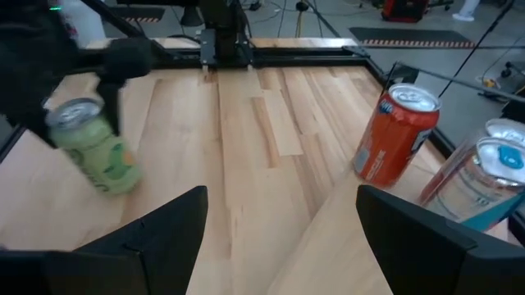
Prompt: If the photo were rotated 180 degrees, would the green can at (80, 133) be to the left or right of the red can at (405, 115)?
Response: right

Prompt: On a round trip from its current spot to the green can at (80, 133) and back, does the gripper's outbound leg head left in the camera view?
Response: yes

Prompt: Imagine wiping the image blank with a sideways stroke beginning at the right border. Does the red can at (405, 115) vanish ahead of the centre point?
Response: yes

